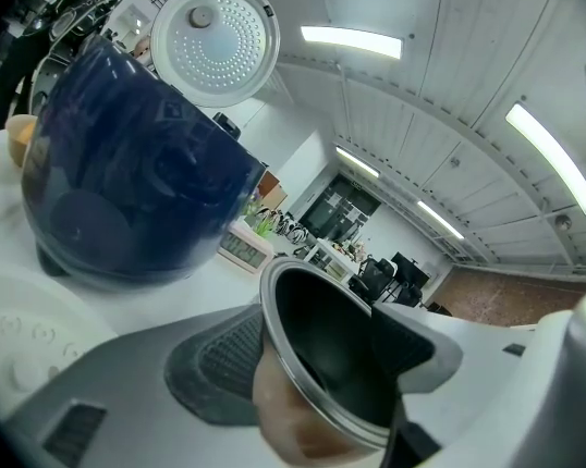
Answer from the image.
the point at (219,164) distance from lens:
0.12 meters
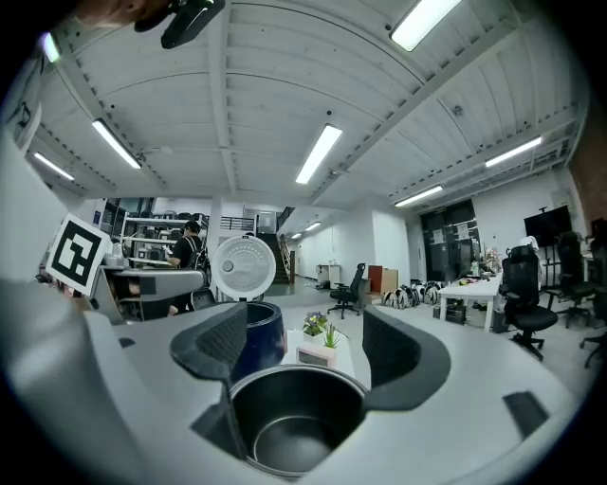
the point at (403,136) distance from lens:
1.60 meters
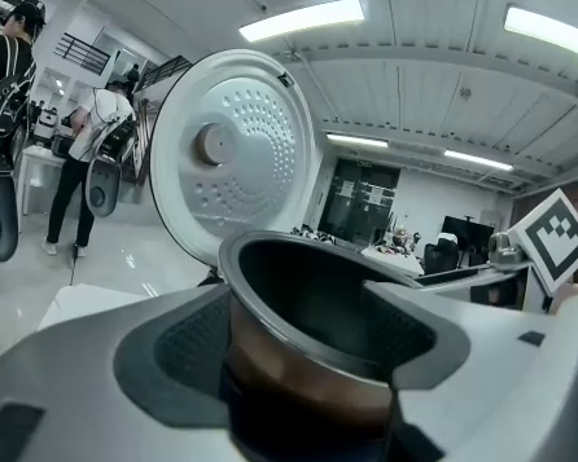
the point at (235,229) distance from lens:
0.24 meters
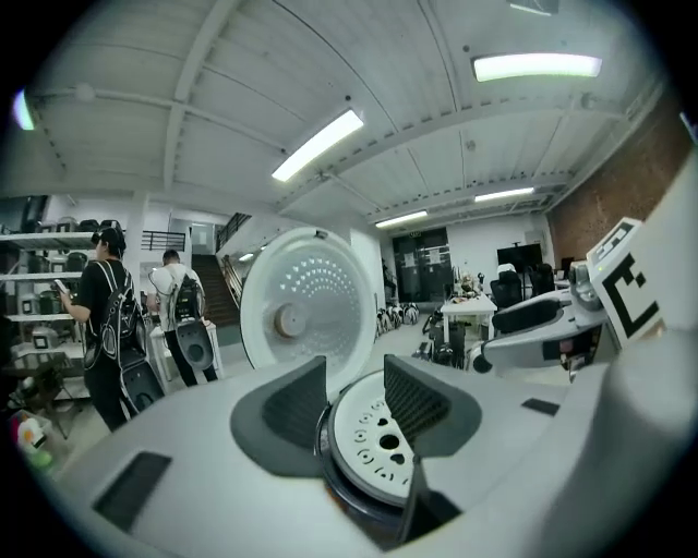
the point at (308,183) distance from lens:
2.42 meters
